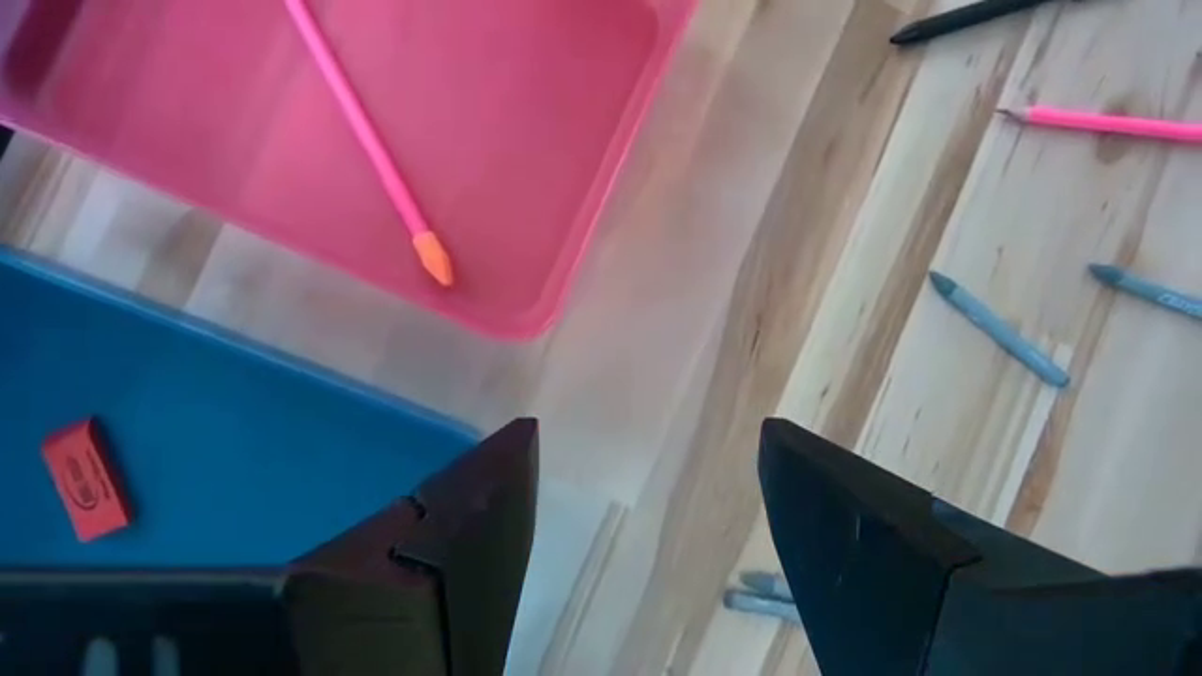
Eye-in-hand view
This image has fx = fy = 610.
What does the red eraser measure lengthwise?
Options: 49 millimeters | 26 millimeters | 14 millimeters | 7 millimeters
49 millimeters
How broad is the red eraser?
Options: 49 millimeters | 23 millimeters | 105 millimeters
23 millimeters
